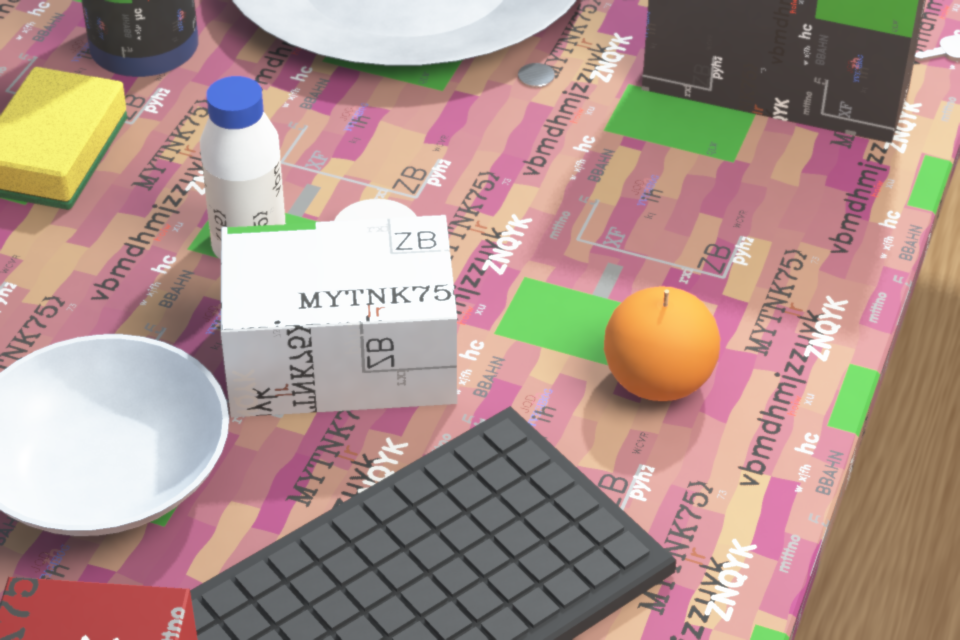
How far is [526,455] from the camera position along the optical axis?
105.5 centimetres

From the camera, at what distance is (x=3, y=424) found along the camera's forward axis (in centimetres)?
106.9

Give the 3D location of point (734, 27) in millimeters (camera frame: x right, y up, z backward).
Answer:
(152, 174, -1238)

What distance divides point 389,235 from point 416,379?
79 millimetres

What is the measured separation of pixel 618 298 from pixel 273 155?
20.7cm

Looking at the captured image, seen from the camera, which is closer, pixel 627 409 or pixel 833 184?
pixel 627 409

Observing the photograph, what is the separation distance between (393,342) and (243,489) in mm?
107

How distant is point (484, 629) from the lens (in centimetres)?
98.0

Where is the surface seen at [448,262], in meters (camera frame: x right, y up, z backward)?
(-0.016, 0.030, -1.086)

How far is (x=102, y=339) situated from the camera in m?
1.09

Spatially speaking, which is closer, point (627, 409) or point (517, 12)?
point (627, 409)

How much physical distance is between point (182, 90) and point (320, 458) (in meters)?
0.32

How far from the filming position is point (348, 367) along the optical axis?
1.08 m

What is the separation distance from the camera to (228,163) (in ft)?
3.69

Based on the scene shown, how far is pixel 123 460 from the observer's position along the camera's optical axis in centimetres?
106.9

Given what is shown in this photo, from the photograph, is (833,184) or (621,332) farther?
(833,184)

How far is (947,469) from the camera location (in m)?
2.31
